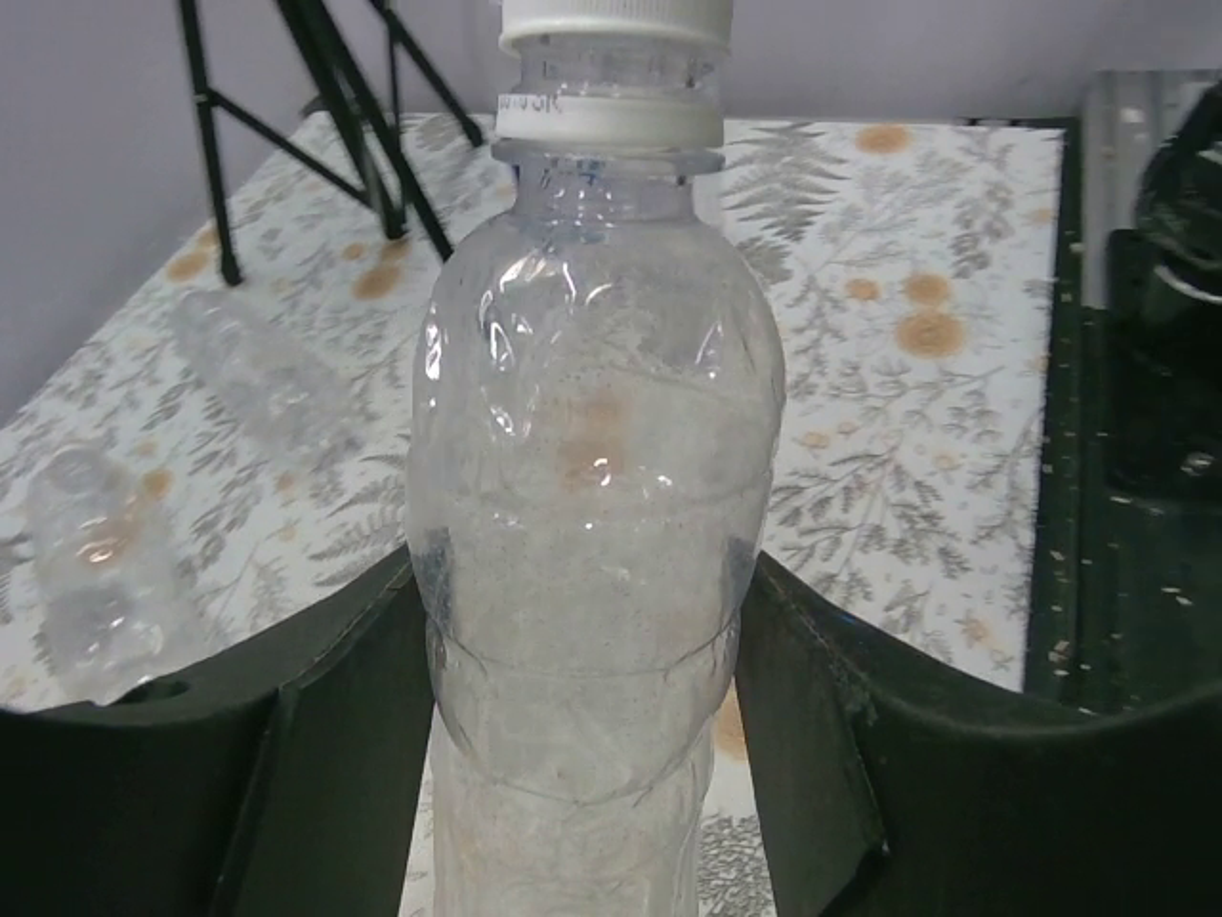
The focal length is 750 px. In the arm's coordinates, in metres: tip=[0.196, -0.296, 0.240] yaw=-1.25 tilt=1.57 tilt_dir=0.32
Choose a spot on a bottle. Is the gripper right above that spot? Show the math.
Bottle: pixel (125, 625)
Where the gripper would land: (589, 556)
Gap right in the image ≈ -0.318 m
Gap up in the image ≈ 0.119 m, after correcting for the viewing angle (in raw pixels, the point is below the landing spot)
Image right, in the arm's axes = (cos(yaw), sin(yaw)) = (cos(-1.25), sin(-1.25)) = (0.315, -0.949)
Image up, in the arm's axes = (-sin(yaw), cos(yaw)) = (0.949, 0.315)
Move = gap right × image right + gap up × image up = -0.318 × (0.315, -0.949) + 0.119 × (0.949, 0.315) = (0.013, 0.339) m
New position = tip + move = (0.196, -0.296) + (0.013, 0.339) = (0.209, 0.043) m
Distance to move = √(0.013² + 0.339²) = 0.339 m
Lined up (within 0.02 m)? 0.339 ≥ 0.02, so no
